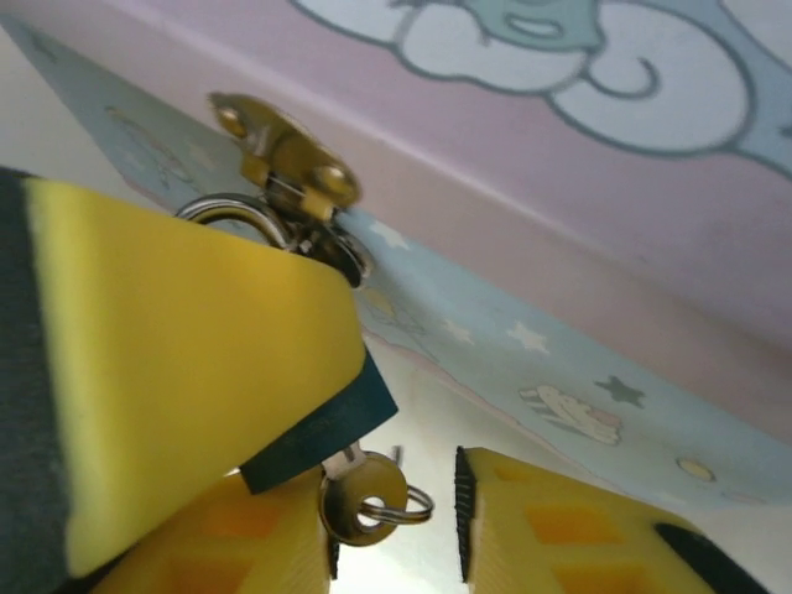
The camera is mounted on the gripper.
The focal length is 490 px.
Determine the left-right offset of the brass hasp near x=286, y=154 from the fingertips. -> My estimate is 1.7cm to the left.
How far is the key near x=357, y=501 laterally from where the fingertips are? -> I'd say 0.7cm to the left.
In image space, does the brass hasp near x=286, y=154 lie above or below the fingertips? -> In the picture, the brass hasp near x=286, y=154 is above the fingertips.
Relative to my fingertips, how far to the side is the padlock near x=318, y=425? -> 1.2cm to the left to line up with the padlock near x=318, y=425.
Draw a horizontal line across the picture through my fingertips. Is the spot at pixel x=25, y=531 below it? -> Yes.
